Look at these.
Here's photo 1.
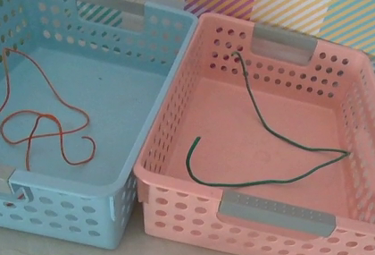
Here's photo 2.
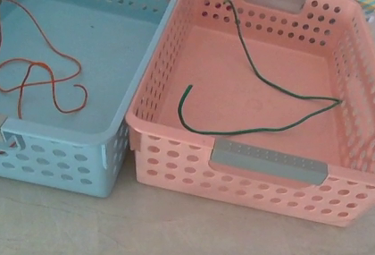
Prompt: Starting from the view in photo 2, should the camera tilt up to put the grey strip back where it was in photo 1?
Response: yes

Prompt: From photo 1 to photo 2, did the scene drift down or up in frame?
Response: up

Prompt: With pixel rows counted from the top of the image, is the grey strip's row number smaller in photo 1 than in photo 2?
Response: no

